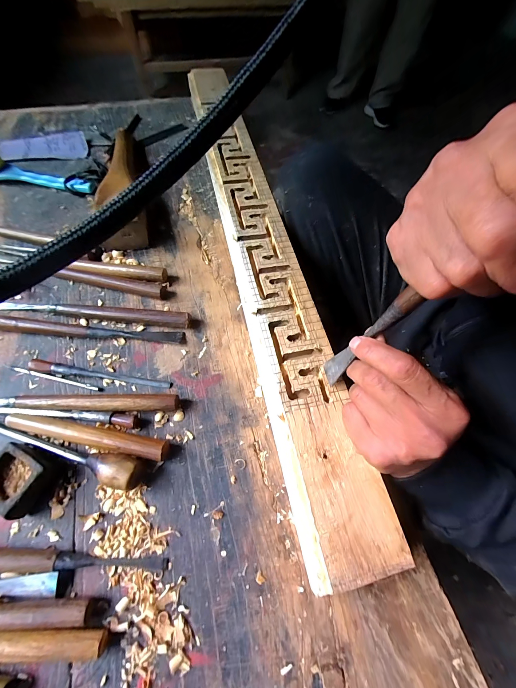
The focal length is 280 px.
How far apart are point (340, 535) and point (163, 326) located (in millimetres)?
278

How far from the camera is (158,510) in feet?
0.828

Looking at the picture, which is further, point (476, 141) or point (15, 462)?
point (15, 462)

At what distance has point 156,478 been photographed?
26.4 cm

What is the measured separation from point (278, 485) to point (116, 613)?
15.9cm

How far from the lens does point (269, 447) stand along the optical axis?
0.279 meters

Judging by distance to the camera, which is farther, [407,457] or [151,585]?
[151,585]

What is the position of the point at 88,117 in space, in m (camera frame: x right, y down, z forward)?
(-0.338, -0.454, 0.552)

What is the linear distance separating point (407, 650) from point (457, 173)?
1.094 ft

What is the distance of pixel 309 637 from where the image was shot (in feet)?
0.711

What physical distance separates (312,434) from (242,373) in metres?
0.103

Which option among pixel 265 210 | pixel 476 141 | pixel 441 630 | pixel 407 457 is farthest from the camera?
pixel 265 210

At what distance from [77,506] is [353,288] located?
0.436 m

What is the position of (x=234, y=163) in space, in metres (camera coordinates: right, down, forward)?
(-0.038, -0.295, 0.452)

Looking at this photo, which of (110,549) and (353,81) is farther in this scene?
(353,81)

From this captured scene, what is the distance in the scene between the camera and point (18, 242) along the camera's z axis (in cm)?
39.2

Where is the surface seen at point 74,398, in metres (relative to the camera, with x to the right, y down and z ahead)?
(-0.186, 0.055, 0.280)

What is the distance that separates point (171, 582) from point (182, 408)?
0.145 metres

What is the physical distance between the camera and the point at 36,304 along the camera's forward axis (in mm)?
344

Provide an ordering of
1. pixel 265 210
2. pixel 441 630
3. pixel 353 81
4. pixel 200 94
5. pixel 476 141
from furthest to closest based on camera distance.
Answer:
pixel 353 81, pixel 200 94, pixel 265 210, pixel 441 630, pixel 476 141

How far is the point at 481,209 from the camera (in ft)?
0.402

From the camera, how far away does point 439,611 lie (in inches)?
8.96

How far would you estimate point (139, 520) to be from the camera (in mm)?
248
